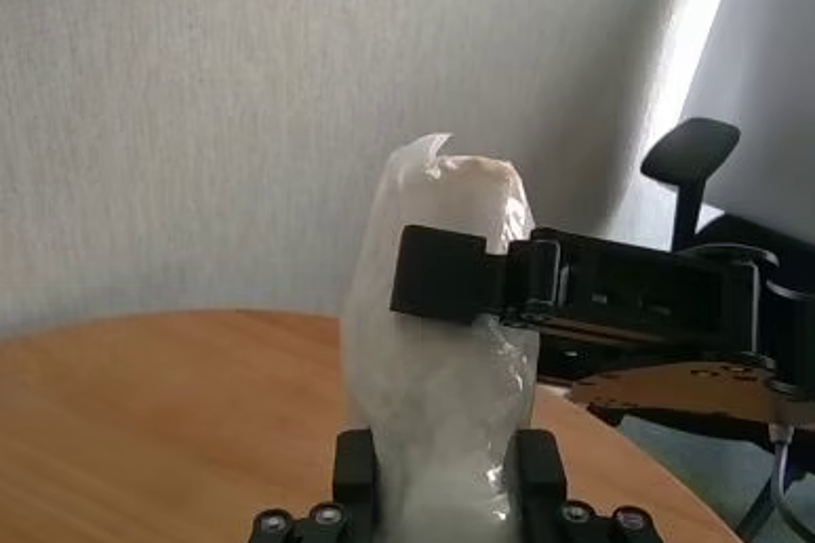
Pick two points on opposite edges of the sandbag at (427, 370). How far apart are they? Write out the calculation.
Physical size: about 3.9 cm
Edge pixels: (344, 370), (533, 370)
Size in pixels = 533 - 344 = 189 px
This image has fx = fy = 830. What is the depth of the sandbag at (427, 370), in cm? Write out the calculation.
Depth = focal length * physical size / size in pixels = 830 * 3.9 / 189 = 17.1 cm
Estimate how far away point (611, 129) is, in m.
1.222
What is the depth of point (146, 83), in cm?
54.5
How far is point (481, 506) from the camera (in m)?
0.150
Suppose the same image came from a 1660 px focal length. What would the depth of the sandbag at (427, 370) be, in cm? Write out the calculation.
Depth = focal length * physical size / size in pixels = 1660 * 3.9 / 189 = 34.3 cm
